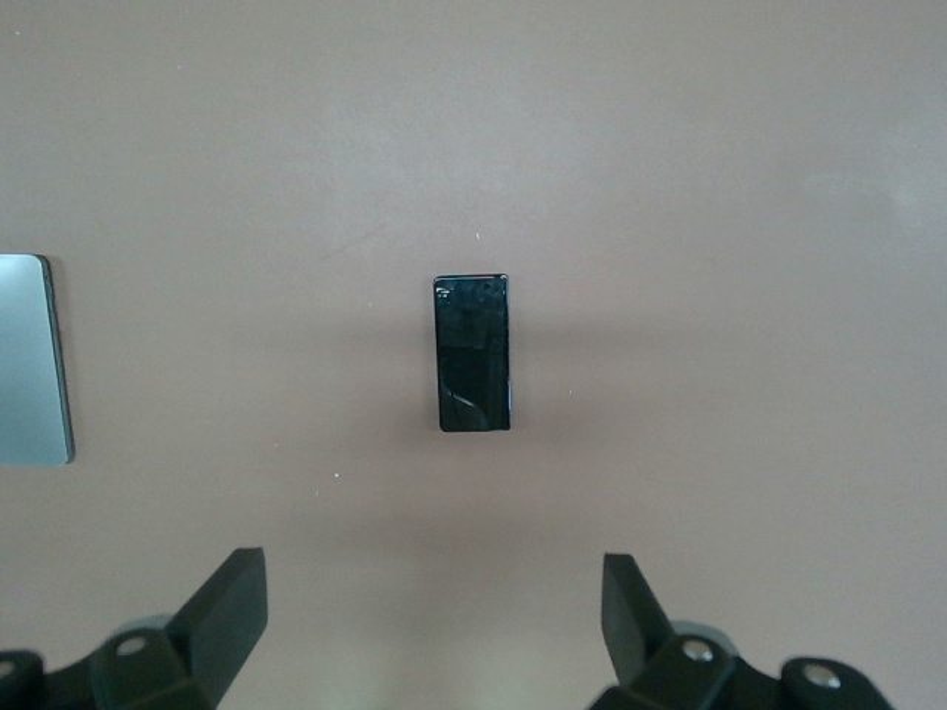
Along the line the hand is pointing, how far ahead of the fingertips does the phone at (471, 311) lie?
About 40.2 cm along the axis.
